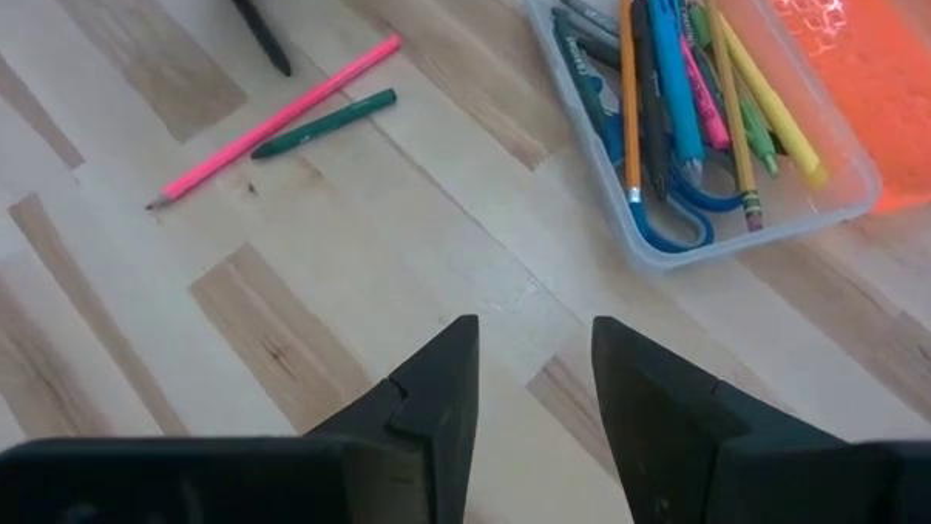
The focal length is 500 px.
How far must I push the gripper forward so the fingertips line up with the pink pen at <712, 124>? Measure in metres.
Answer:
0.180 m
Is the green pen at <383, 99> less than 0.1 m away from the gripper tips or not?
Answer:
no
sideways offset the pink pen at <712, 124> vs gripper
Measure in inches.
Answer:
right 4.3 in
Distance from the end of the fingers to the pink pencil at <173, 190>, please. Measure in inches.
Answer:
9.6 in
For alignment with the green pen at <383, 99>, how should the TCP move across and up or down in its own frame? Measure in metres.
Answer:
left 0.073 m / up 0.034 m
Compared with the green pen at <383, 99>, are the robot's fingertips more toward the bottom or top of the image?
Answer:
bottom
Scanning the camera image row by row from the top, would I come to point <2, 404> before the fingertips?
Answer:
no
